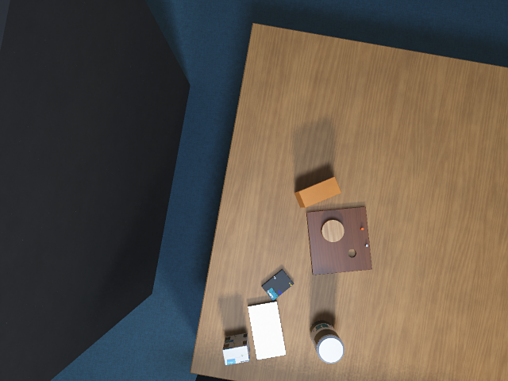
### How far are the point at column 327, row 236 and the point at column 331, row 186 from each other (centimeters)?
12.8

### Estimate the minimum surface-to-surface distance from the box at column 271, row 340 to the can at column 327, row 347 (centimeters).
5.7

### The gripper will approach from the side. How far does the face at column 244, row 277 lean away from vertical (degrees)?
90

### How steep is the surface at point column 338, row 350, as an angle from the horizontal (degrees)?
2

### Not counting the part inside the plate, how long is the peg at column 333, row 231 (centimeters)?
2.2

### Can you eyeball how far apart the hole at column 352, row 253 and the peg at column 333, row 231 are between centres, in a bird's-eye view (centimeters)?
6.5

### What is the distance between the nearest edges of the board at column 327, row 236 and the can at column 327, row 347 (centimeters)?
9.8

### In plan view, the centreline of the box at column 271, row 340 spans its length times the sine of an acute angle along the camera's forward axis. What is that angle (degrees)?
80

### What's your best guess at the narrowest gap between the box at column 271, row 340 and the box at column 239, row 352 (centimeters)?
1.1

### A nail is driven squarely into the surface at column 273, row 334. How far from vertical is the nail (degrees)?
0

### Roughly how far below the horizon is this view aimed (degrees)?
88

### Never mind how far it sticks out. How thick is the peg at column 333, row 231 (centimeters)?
4.6

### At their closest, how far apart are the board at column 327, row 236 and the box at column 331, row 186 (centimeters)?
1.4

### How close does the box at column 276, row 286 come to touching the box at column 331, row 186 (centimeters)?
13.8

